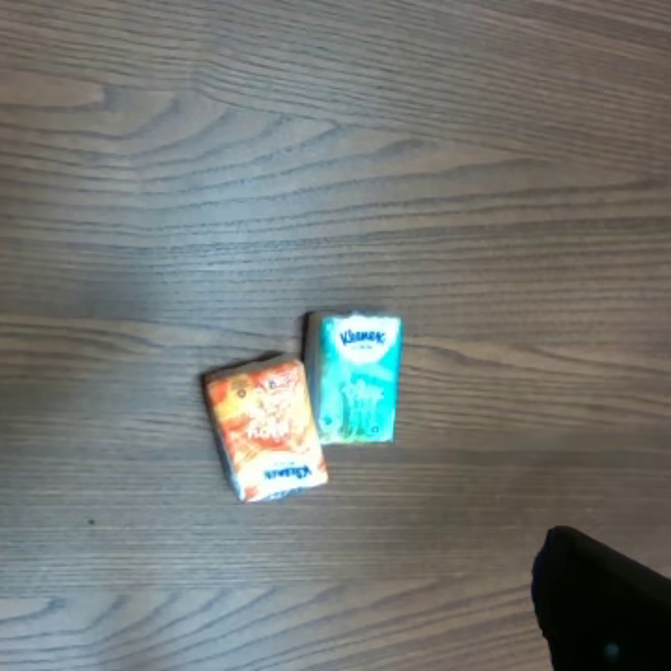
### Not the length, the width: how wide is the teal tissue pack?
About 5.1 centimetres.

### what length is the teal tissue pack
About 7.3 centimetres.

